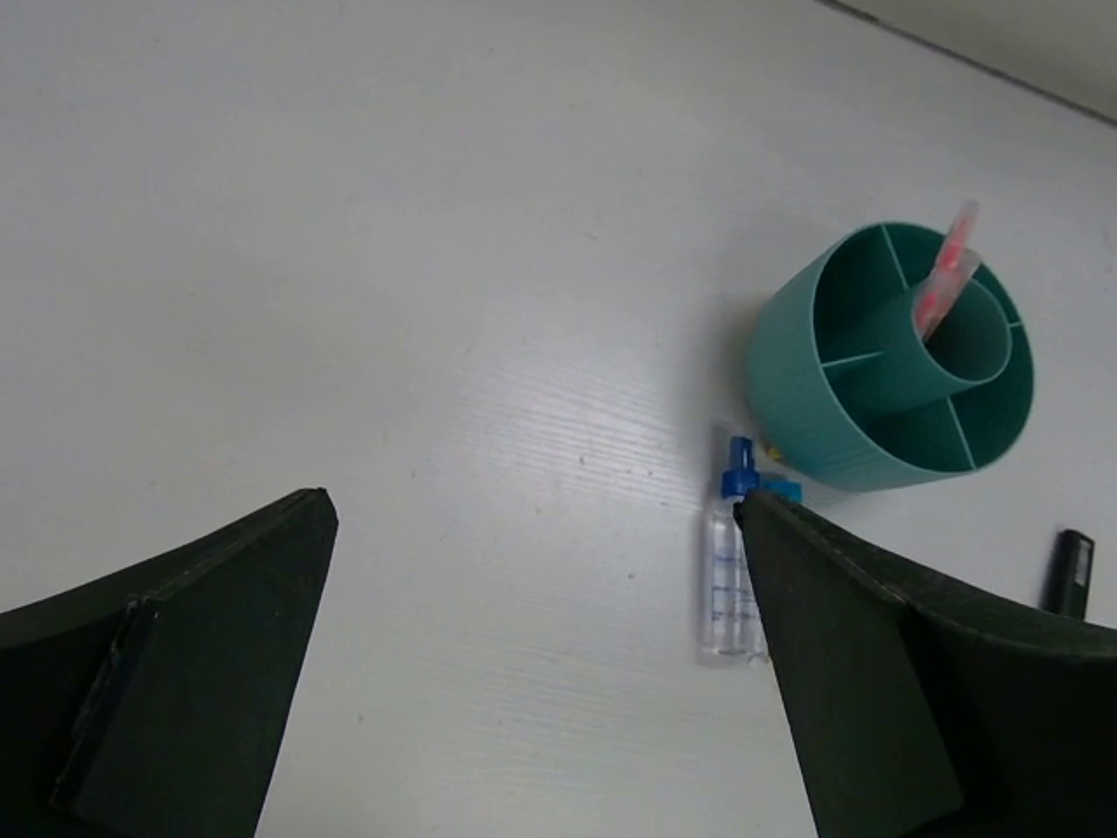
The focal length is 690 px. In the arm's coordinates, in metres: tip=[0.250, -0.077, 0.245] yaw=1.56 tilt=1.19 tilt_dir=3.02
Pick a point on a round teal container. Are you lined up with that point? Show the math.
Round teal container: pixel (866, 409)
Spot straight below the gripper: (440, 577)
Gap right in the image ≈ 0.239 m
Gap up in the image ≈ 0.095 m
Image right, in the arm's axes = (cos(yaw), sin(yaw)) = (cos(1.56), sin(1.56)) = (0.011, 1.000)
Image up, in the arm's axes = (-sin(yaw), cos(yaw)) = (-1.000, 0.011)
Move = gap right · image right + gap up · image up = 0.239 · (0.011, 1.000) + 0.095 · (-1.000, 0.011) = (-0.092, 0.240) m
Goal = tip + move = (0.250, -0.077) + (-0.092, 0.240) = (0.158, 0.163) m
Distance to move = √((-0.092)² + 0.240²) = 0.257 m
Lined up (within 0.02 m)? 0.257 ≥ 0.02, so no
